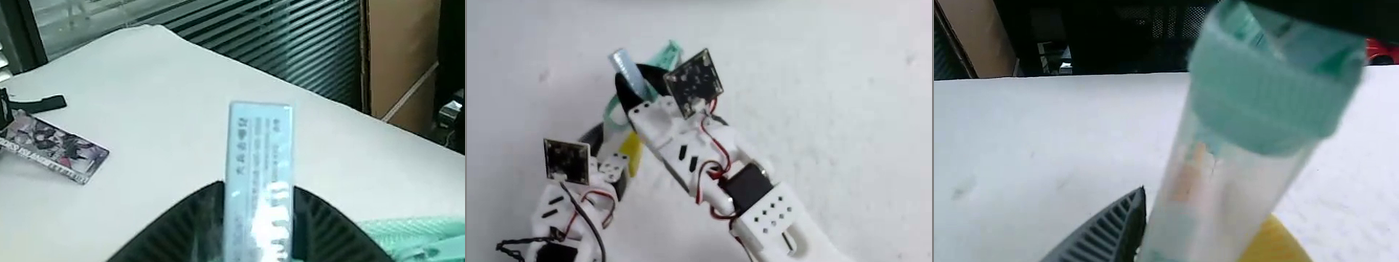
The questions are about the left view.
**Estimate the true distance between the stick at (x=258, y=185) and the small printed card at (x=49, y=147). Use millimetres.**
390 millimetres

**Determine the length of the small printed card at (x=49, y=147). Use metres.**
0.092 metres

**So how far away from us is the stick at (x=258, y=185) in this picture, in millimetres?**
126 millimetres

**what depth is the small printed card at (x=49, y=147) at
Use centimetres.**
45.2 centimetres

